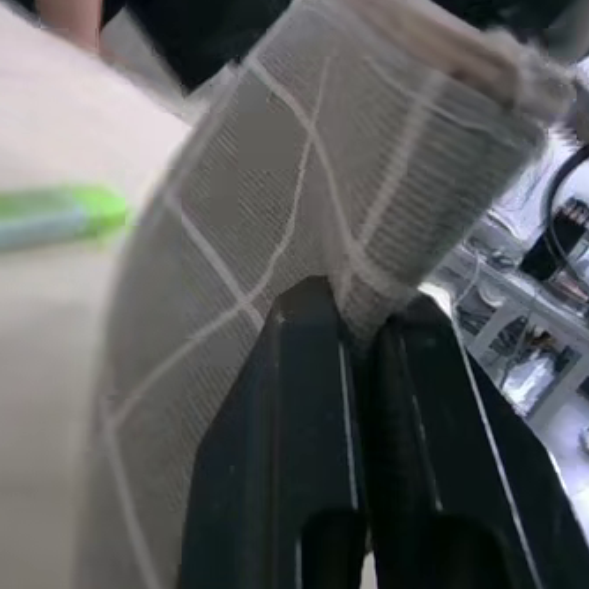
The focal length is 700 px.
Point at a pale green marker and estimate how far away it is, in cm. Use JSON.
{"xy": [16, 214], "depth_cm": 27.5}
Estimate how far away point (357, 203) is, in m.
0.082
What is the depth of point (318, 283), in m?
0.085
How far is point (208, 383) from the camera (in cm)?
11.3
